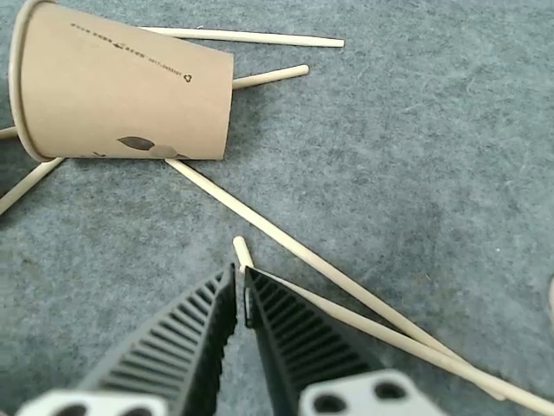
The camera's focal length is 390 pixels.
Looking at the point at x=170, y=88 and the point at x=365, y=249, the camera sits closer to the point at x=170, y=88.
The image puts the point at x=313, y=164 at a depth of 174 mm.
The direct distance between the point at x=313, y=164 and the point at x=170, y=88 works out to 69 mm.
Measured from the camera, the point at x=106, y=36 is 134 mm away.
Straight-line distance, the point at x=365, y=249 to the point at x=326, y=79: 83 mm.
